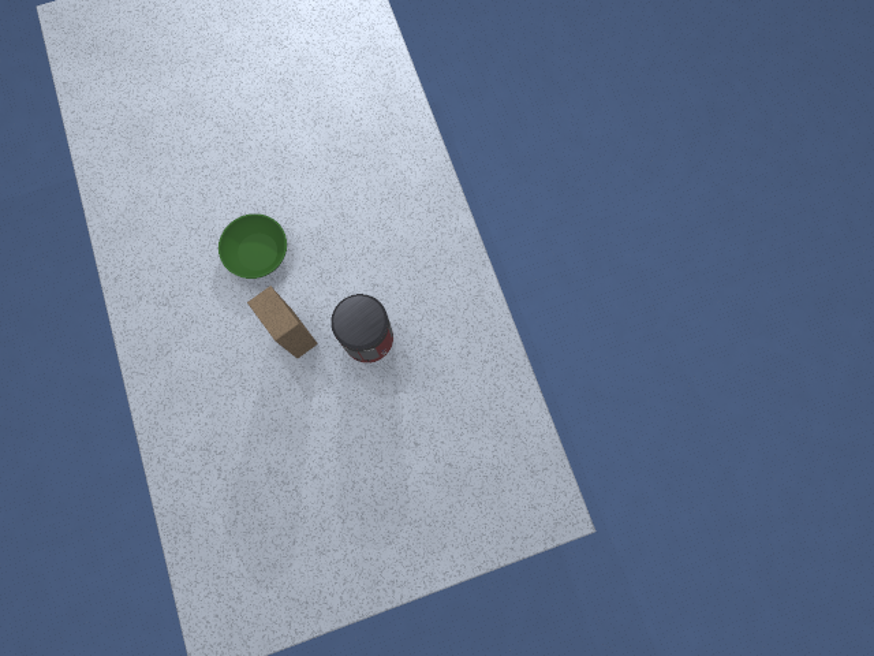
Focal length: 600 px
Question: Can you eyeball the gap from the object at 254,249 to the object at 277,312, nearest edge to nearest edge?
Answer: 6 centimeters.

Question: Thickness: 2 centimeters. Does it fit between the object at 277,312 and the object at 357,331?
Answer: Yes.

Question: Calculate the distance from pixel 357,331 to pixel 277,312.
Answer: 10 centimeters.

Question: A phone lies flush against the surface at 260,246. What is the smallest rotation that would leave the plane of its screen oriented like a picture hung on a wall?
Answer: 90 degrees.

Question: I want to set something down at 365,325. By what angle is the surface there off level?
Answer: 0 degrees.

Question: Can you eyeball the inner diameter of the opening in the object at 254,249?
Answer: 10 centimeters.

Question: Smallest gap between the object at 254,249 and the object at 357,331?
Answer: 13 centimeters.

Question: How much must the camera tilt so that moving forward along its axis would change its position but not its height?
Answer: 77 degrees.

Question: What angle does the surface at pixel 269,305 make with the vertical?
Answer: 90 degrees.

